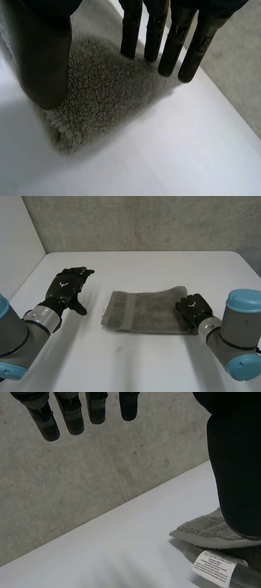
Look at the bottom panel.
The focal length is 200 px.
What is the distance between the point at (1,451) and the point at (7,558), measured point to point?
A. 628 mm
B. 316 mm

B.

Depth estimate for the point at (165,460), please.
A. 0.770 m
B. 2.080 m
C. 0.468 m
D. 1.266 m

A.

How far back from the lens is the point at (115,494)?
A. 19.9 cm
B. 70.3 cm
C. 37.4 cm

B.

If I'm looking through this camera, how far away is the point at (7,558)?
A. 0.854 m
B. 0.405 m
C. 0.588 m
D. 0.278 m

C.

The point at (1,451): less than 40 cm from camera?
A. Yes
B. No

B.

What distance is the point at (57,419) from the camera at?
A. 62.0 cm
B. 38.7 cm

A.

